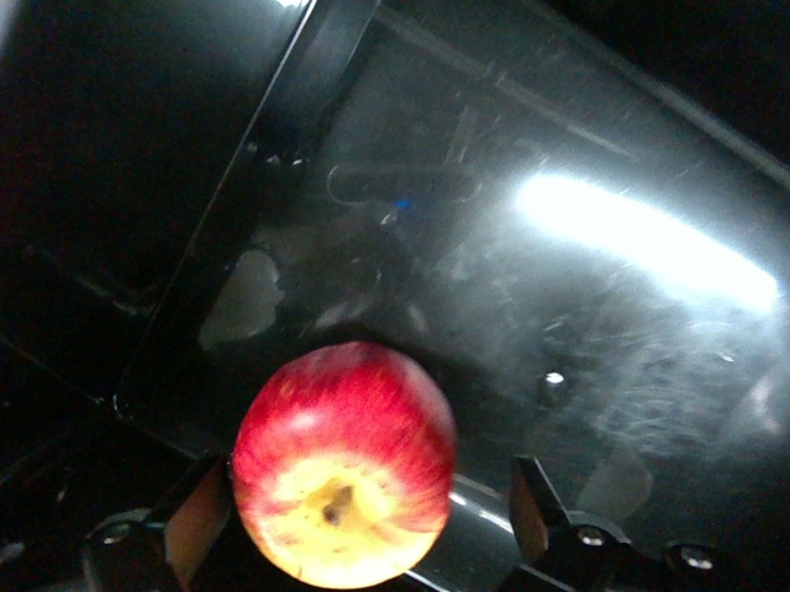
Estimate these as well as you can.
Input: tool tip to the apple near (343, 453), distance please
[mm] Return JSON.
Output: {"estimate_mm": 41}
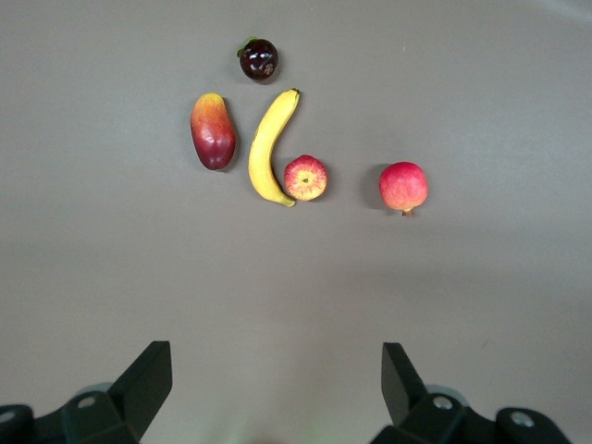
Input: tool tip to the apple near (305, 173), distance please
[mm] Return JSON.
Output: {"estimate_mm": 423}
